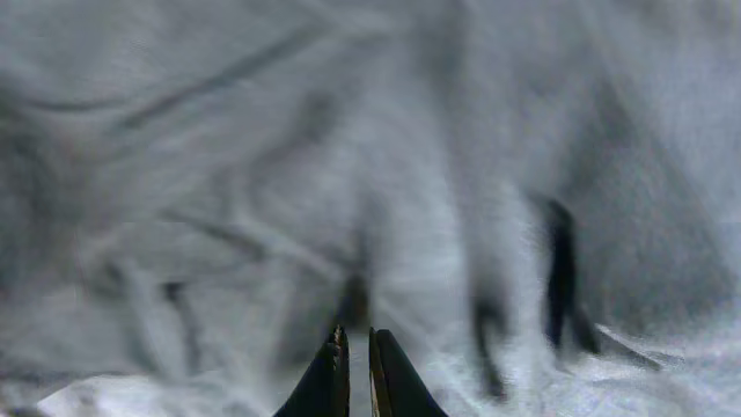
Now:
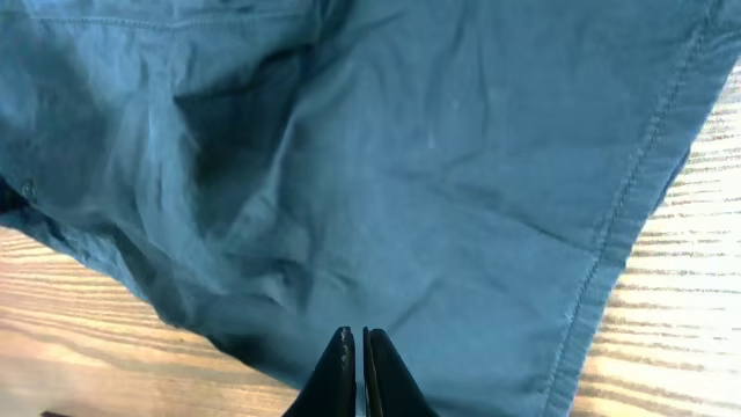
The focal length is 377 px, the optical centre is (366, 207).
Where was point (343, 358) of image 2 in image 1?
on the gripper
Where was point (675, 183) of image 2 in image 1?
out of view
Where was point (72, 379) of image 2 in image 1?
out of view
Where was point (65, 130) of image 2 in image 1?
out of view
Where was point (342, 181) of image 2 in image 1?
hidden
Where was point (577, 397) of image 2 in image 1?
out of view
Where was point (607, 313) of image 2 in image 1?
out of view
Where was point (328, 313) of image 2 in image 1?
out of view
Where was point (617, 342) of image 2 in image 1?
out of view
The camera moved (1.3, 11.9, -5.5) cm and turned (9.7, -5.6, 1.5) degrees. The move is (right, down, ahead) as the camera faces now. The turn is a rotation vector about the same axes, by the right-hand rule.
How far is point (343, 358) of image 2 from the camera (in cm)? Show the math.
Same point in image 1: it moves with the camera, so can't triangulate
Depth by eye ≈ 7.4 cm
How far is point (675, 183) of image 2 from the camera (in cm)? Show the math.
Same point in image 1: out of view, so can't triangulate
Depth by eye ≈ 15.1 cm
